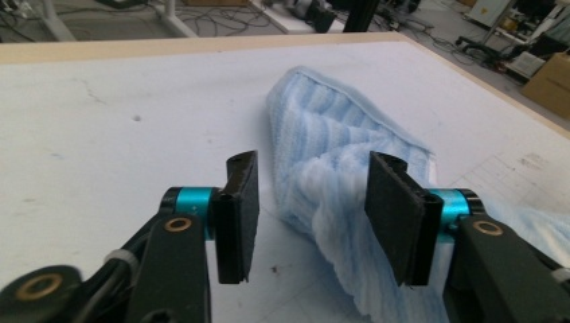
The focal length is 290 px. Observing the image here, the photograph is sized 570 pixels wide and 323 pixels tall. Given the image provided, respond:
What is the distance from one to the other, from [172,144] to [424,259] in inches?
7.37

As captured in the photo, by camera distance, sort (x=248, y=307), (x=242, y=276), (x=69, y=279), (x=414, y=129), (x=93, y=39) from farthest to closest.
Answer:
(x=93, y=39), (x=414, y=129), (x=248, y=307), (x=242, y=276), (x=69, y=279)

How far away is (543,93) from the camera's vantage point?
7.760ft

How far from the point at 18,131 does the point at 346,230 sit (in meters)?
0.21

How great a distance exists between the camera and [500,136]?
0.37 meters

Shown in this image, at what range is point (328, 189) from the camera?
135 mm

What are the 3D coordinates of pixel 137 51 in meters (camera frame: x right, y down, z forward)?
(-0.148, -0.110, 0.291)

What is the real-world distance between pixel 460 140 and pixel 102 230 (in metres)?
0.35

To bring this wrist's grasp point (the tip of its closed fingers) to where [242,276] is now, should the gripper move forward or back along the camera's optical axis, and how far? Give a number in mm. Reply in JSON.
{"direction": "back", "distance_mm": 33}

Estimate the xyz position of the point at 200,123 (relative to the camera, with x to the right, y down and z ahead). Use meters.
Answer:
(-0.069, -0.031, 0.239)

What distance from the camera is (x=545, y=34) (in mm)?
2809

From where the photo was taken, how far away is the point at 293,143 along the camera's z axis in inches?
7.86

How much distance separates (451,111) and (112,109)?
0.39 meters

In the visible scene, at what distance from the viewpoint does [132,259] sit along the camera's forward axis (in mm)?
66

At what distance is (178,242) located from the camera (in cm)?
6.3

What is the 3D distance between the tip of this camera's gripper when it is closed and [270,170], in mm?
109

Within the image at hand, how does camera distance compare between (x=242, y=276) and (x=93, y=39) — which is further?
(x=93, y=39)

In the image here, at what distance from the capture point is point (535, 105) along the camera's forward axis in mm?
2397

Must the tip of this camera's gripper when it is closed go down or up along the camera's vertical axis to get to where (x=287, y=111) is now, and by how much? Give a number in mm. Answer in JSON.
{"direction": "up", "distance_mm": 43}

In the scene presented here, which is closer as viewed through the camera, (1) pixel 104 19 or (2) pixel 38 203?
(2) pixel 38 203

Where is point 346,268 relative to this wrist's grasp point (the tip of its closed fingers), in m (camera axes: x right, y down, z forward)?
(0.017, 0.039, 0.014)

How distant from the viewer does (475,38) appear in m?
3.28

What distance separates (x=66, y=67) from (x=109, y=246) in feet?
0.60

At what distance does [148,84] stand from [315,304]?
0.23 meters

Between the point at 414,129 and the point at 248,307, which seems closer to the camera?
the point at 248,307

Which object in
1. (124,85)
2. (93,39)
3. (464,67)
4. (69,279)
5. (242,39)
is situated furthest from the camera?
(464,67)

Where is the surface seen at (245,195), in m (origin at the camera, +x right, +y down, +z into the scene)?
(-0.011, 0.010, 0.083)
